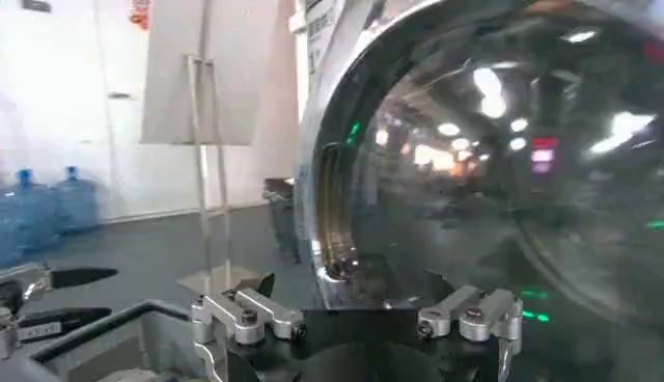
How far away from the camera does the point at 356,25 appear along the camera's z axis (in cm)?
40.7

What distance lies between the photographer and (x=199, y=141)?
1.430m

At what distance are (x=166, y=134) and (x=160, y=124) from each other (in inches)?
1.92

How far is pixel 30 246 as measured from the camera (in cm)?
218.5

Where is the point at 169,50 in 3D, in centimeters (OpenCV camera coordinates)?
(-61.7, -54.4, 126.2)

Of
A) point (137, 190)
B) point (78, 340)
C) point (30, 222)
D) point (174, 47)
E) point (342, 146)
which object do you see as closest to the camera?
point (342, 146)

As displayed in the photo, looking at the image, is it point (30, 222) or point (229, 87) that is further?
point (30, 222)

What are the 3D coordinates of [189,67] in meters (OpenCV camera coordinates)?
(-0.574, -0.505, 1.334)

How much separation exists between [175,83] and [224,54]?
24.6 cm

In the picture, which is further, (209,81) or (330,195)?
(209,81)

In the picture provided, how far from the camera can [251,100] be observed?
160.6 centimetres

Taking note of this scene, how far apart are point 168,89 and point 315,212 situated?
3.619ft

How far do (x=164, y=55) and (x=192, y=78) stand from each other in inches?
5.04

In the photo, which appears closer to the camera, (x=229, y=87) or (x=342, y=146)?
(x=342, y=146)

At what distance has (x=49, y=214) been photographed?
2.372m

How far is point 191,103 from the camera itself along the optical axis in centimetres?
138.7

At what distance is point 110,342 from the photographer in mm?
881

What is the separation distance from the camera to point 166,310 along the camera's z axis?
95.0cm

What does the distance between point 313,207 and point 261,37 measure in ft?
4.289

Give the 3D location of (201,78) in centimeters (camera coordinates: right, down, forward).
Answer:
(-54.5, -48.3, 138.8)

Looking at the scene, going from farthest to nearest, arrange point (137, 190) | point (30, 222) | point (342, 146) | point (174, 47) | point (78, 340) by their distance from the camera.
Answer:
point (137, 190)
point (30, 222)
point (174, 47)
point (78, 340)
point (342, 146)

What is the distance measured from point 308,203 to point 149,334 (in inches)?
30.22

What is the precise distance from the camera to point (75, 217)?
262.3cm
